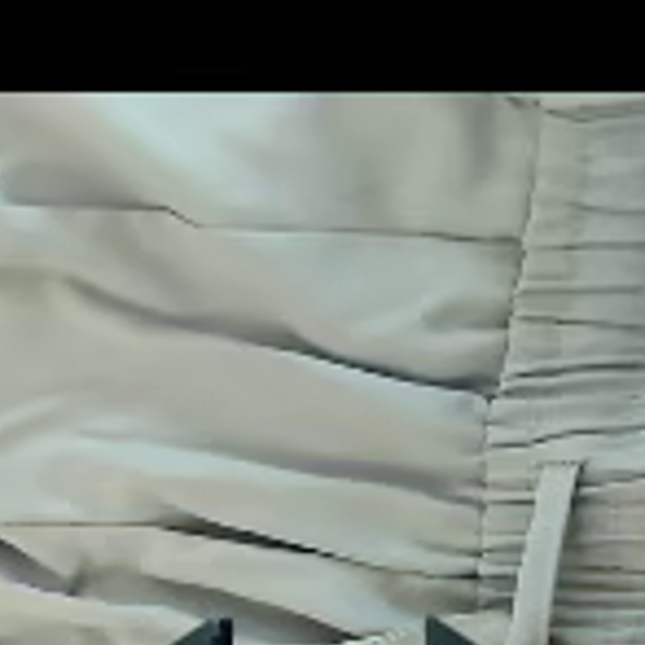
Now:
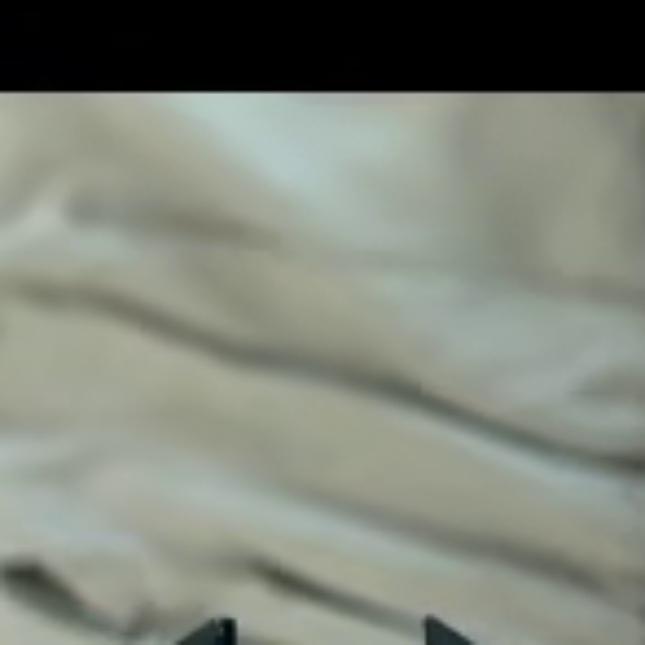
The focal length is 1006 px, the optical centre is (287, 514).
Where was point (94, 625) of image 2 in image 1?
[42, 581]
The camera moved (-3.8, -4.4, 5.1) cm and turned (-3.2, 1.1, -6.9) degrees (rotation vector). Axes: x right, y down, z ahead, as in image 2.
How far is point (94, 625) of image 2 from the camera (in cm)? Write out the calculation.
Same point in image 1: (42, 581)
Lens distortion: small
With the camera's turn undone = (42, 581) rotated by (3.2, -1.1, 6.9) degrees = (19, 494)
Shift in y = 494 - 625 = -131 px
Pixels from centre = 494 - 514 = -20 px
Depth = (focal length × move down - pixels from centre × move ahead) / shift = (1006 × (-4.4) - (-20) × 5.1) / (-131) = (-4426.4 - (-102)) / (-131) = -4324.4 / (-131) = 33.0 cm
